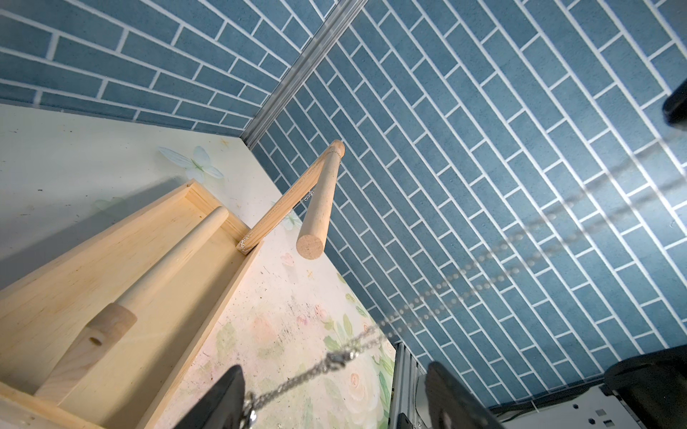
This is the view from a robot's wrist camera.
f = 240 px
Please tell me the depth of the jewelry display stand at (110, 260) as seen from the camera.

That's 27.6 centimetres.

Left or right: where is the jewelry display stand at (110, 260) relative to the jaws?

Left, no doubt.

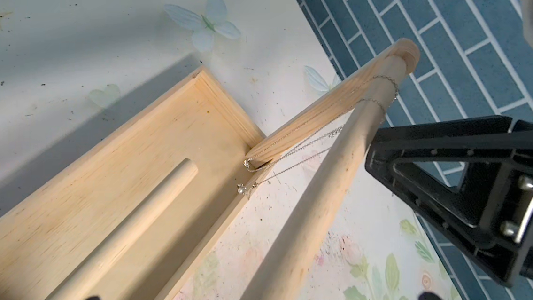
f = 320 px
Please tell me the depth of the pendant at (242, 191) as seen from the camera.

That's 39.5 centimetres.

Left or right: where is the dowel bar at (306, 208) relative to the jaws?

Right, no doubt.

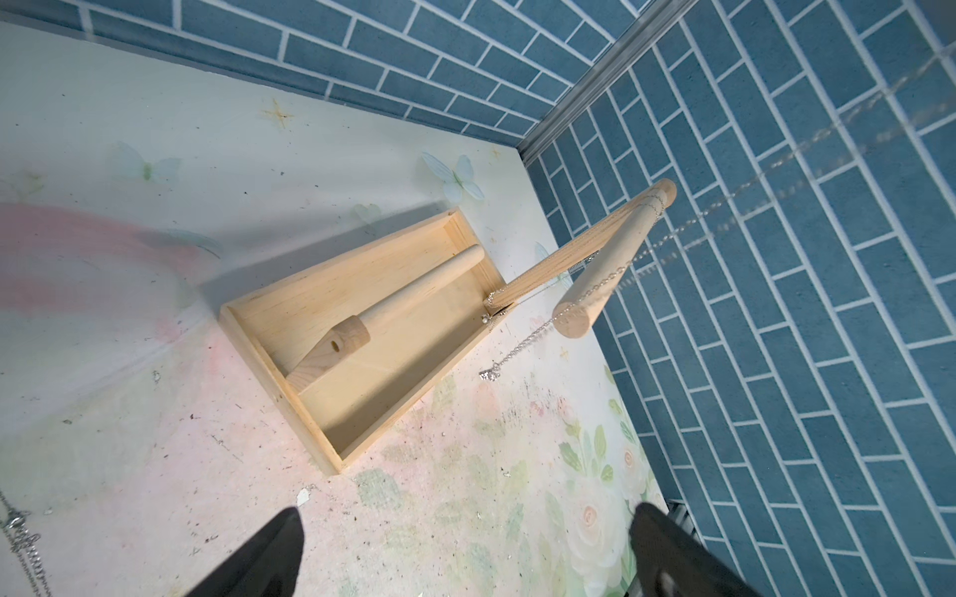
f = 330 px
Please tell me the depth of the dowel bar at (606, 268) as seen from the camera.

That's 17.3 centimetres.

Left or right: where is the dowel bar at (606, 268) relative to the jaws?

Right, no doubt.

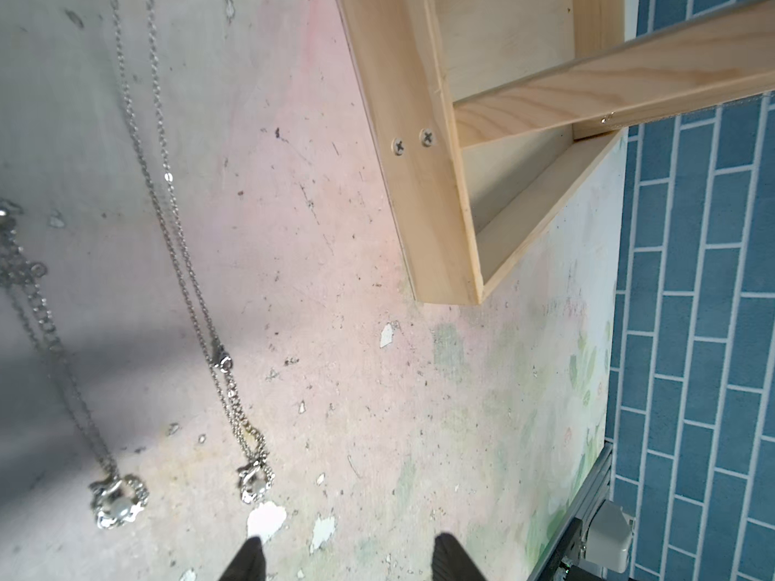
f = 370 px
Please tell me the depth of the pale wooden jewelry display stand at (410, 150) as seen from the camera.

That's 16.4 centimetres.

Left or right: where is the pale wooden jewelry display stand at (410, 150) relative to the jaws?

Right, no doubt.

